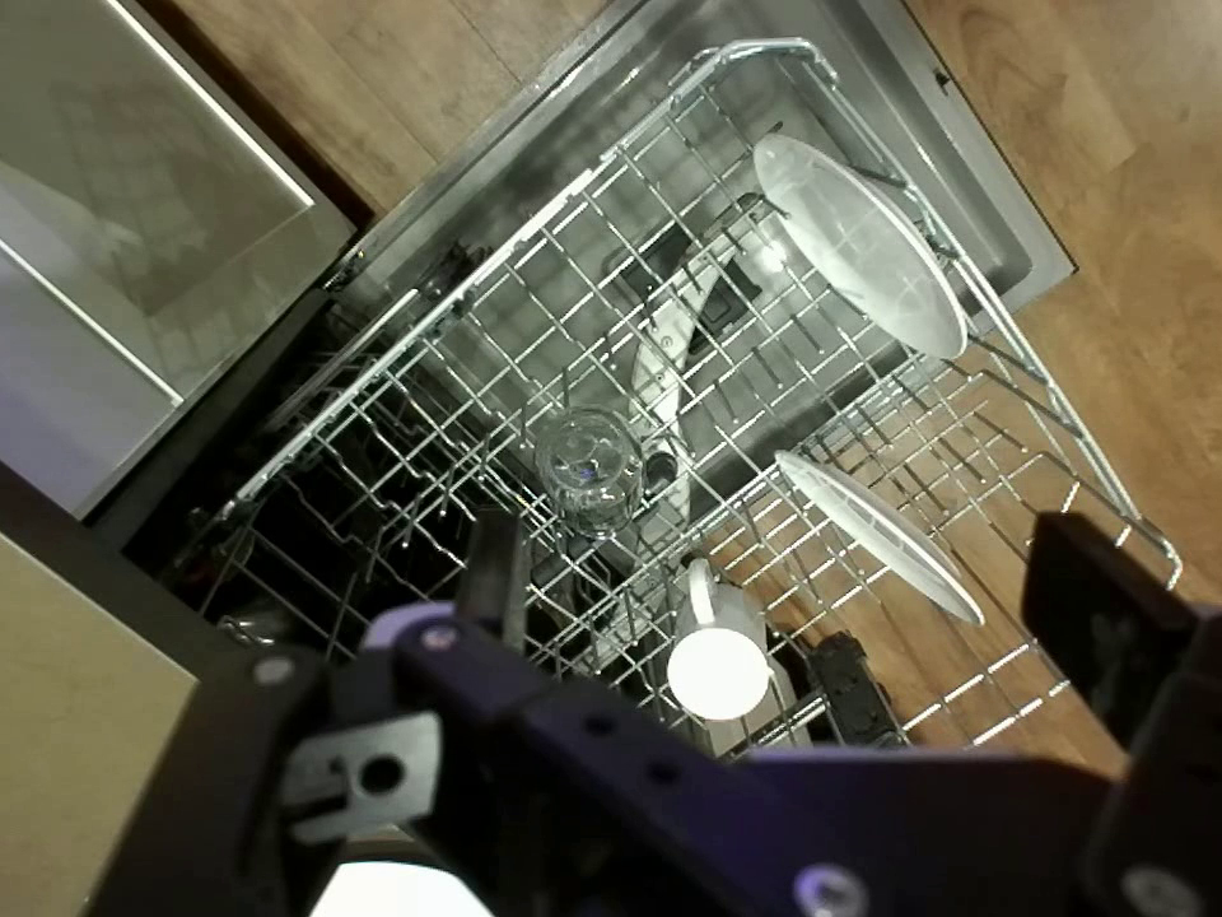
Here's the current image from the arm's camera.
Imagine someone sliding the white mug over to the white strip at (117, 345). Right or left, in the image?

left

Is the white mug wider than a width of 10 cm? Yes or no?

no

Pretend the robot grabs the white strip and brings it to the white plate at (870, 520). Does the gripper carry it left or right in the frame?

right

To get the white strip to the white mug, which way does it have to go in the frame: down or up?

down

